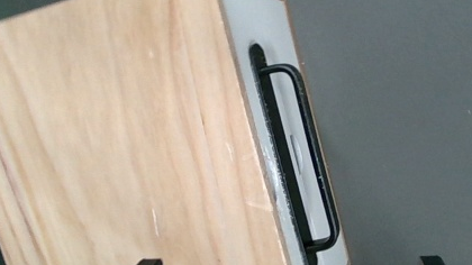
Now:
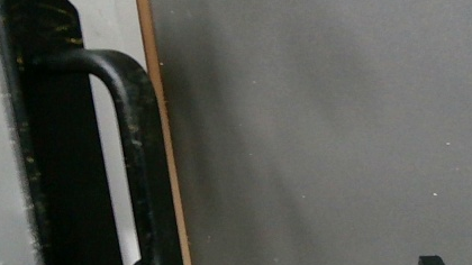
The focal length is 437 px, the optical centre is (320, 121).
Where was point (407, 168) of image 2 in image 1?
[453, 101]
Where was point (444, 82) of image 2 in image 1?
[468, 52]
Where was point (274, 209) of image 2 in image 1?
[379, 137]
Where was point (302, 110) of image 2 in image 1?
[391, 78]
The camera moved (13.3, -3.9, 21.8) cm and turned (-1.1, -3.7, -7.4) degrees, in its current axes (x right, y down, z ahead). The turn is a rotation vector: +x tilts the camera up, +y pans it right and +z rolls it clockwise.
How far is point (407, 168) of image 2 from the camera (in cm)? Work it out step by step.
Same point in image 1: (453, 101)
Lens distortion: small
Corrected for the turn = (453, 101) rotated by (1.1, 3.7, 7.4) degrees = (487, 112)
Shift in x = 487 - 407 = 80 px
Pixels from centre = 487 - 320 = 167 px
Depth = (focal length × move right - pixels from centre × move ahead) / shift = (437 × 13.3 - 167 × 21.8) / 80 = (5812.1 - 3640.6) / 80 = 2171.5 / 80 = 27.1 cm
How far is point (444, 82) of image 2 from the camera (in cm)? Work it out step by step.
Same point in image 1: (468, 52)
Lens distortion: small
Corrected for the turn = (468, 52) rotated by (1.1, 3.7, 7.4) degrees = (509, 64)
Shift in x = 509 - 444 = 65 px
Pixels from centre = 509 - 320 = 189 px
Depth = (focal length × move right - pixels from centre × move ahead) / shift = (437 × 13.3 - 189 × 21.8) / 65 = (5812.1 - 4120.2) / 65 = 1691.9 / 65 = 26.0 cm
